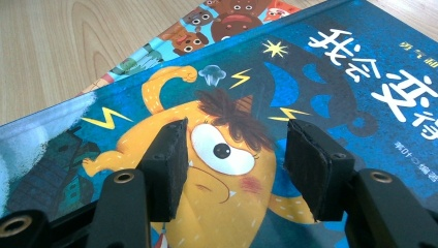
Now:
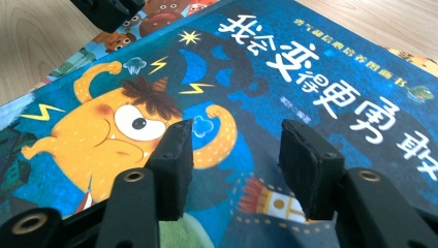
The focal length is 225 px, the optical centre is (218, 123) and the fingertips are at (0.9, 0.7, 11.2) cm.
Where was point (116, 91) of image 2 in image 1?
[191, 104]
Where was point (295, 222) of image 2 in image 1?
out of view
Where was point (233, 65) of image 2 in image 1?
[331, 91]
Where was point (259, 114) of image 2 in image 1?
[370, 160]
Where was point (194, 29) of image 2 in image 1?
[279, 39]
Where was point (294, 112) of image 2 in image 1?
[416, 164]
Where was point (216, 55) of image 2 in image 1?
[309, 75]
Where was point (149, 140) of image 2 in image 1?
[235, 174]
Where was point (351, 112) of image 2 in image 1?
out of view
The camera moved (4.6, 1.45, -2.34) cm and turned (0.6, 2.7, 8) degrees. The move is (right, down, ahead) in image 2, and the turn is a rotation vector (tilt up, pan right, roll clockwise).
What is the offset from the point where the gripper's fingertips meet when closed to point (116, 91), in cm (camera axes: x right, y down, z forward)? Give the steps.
In image 1: (191, 104)
Lens distortion: small
Without the rotation = (191, 104) rotated by (-0.6, -2.7, -8) degrees = (178, 111)
Parallax in x = 178 − 116 = 62 px
Pixels from centre = 178 − 218 = -40 px
Depth = (focal length × move right − pixels from centre × move ahead) ÷ parallax = (225 × 4.6 − (-40) × (-2.34)) ÷ 62 = (1035 − 93.6) ÷ 62 = 941.4 ÷ 62 = 15.2 cm
Right of the camera = (x − centre x) × depth ÷ focal length = (116 − 218) × 15.2 ÷ 225 = -6.9 cm
Down from the camera = (y − centre y) × depth ÷ focal length = (91 − 123) × 15.2 ÷ 225 = -2.2 cm
Offset = (right, down, depth) − fingertips = (-6.9, -2.2, 15.2) − (0.9, 0.7, 11.2) = (-7.8, -2.9, 4.0) cm
Between the fingers? no
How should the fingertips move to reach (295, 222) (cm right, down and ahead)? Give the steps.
In image 1: out of view, so can't triangulate
Depth by eye ≈ 10.3 cm
Right of the camera = (x − centre x) × depth ÷ focal length = (295 − 218) × 10.3 ÷ 225 = 3.5 cm
Down from the camera = (y − centre y) × depth ÷ focal length = (222 − 123) × 10.3 ÷ 225 = 4.5 cm
Offset = (right, down, depth) − fingertips = (3.5, 4.5, 10.3) − (0.9, 0.7, 11.2) = (2.6, 3.8, -0.9) cm
Between the fingers? no
